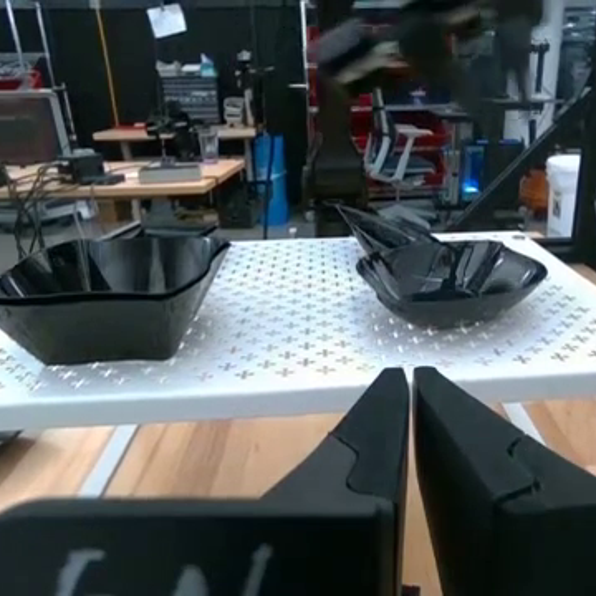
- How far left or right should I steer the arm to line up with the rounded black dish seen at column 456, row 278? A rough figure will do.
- Approximately 4 cm to the right.
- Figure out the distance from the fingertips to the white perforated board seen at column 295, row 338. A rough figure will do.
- Close to 14 cm.
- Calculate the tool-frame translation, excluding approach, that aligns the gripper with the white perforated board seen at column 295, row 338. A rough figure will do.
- Move 4 cm to the left and 4 cm down.
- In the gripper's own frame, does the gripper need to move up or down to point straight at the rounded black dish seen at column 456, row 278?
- For pointing at the rounded black dish seen at column 456, row 278, the required vertical shift in gripper coordinates is down.
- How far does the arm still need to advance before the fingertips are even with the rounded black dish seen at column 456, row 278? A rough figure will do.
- That'd be 17 cm.
